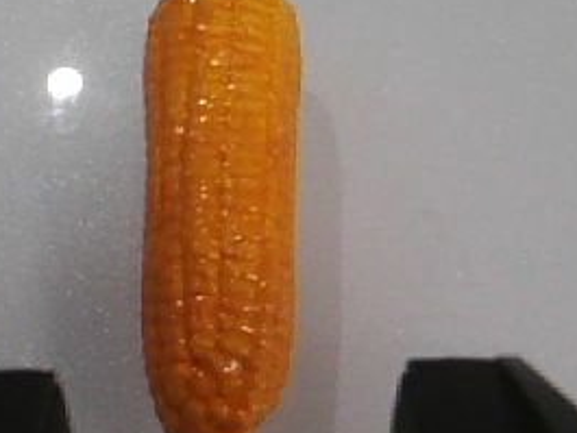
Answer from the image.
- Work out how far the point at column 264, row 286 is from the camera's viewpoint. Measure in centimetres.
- 26.4 centimetres, roughly.
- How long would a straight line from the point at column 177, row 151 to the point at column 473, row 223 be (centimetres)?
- The distance is about 9.2 centimetres.
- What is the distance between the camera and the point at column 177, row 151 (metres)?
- Estimated at 0.272 metres.
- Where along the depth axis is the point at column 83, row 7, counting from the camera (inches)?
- Its depth is about 13.4 inches.
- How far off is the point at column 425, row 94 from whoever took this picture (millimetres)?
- Close to 327 millimetres.
